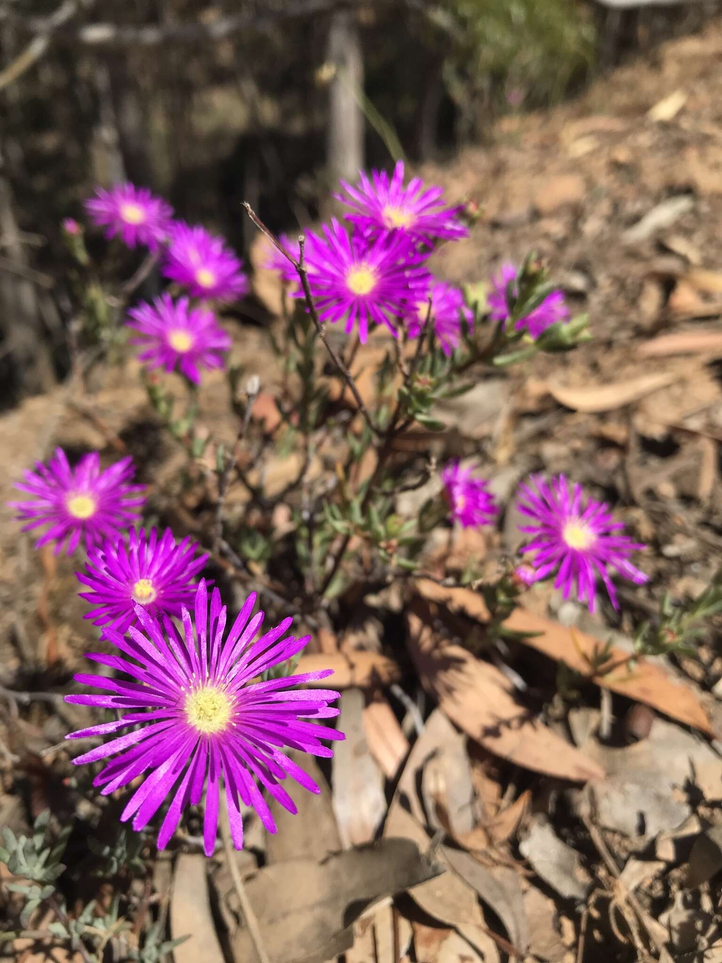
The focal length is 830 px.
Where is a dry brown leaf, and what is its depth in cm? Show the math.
Position in the image: (488, 706)
Endpoints: (407, 617), (584, 781)
Size in pixels = √((584 - 407)² + (781 - 617)²) = 241 px
Real size ≈ 7.0 cm
Depth = focal length · real size / size in pixels = 830 · 7.0 / 241 = 24.1 cm
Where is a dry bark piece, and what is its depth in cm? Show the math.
Position in the image: (582, 652)
Endpoints: (419, 580), (711, 724)
Size in pixels = √((711 - 419)² + (724 - 580)²) = 326 px
Real size ≈ 9.5 cm
Depth = focal length · real size / size in pixels = 830 · 9.5 / 326 = 24.2 cm
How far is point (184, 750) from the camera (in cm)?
16.8
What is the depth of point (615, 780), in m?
0.23
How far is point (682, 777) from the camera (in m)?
0.23
